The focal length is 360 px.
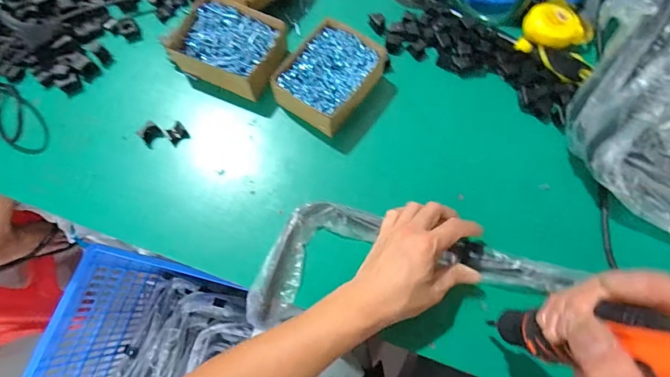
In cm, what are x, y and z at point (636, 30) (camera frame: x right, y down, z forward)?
(28.6, -15.0, 34.9)

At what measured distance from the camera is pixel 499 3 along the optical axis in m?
0.526

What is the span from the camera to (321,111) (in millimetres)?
453

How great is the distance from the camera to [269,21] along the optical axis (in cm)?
48.5

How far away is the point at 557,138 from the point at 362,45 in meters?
0.282

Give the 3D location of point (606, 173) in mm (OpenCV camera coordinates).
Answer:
(303, -17, 412)

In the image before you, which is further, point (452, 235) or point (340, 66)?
point (340, 66)

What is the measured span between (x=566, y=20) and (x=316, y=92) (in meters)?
0.357

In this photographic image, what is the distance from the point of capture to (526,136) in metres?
0.483

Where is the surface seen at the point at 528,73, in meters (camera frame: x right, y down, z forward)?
(0.261, -0.156, 0.493)

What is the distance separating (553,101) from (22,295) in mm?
1429

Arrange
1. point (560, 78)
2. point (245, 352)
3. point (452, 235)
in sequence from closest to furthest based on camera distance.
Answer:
point (245, 352) → point (452, 235) → point (560, 78)

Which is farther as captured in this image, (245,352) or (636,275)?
(245,352)

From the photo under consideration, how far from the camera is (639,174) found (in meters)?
0.414

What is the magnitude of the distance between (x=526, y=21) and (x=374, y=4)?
217 millimetres

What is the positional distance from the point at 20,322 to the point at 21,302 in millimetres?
60

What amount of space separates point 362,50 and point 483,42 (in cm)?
17.2

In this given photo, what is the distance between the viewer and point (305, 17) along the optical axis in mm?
541

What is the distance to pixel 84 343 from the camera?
2.783ft

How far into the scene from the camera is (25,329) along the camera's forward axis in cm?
105.2

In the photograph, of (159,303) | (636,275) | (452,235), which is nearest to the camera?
(636,275)

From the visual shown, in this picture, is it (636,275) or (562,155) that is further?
(562,155)

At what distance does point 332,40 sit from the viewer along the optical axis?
479mm
